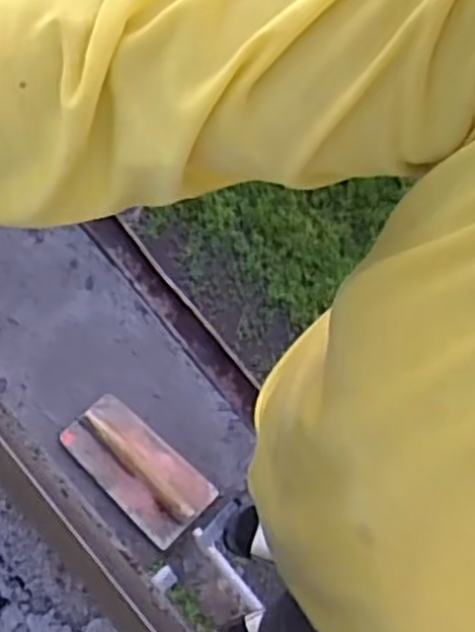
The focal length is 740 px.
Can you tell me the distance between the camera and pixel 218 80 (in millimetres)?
282

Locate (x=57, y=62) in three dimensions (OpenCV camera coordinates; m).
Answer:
(-0.072, -0.102, 0.301)

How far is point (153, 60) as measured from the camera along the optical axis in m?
0.29

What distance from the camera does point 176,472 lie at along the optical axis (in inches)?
54.97

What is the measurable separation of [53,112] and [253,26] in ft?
0.31

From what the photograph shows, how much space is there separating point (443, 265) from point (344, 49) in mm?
84

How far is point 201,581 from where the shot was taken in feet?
4.44

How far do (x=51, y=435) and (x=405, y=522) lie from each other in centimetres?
119.9

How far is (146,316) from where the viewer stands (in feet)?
5.05

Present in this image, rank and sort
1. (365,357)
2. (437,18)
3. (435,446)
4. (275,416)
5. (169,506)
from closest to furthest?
1. (437,18)
2. (435,446)
3. (365,357)
4. (275,416)
5. (169,506)

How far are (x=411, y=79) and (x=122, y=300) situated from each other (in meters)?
1.30

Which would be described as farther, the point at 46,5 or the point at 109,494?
the point at 109,494

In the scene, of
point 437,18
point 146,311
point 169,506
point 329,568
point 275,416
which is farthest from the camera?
point 146,311

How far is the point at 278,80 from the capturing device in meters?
0.28

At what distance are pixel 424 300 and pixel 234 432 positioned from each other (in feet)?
3.92

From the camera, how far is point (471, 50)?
0.25 meters

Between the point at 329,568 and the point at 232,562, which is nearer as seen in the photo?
the point at 329,568

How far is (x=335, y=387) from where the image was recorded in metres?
0.36

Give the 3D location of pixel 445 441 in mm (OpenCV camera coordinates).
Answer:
(75, 46, 273)

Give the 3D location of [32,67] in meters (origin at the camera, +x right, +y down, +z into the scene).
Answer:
(-0.084, -0.101, 0.303)

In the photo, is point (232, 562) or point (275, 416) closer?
point (275, 416)

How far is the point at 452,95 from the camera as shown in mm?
266

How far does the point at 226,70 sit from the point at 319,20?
0.04 m
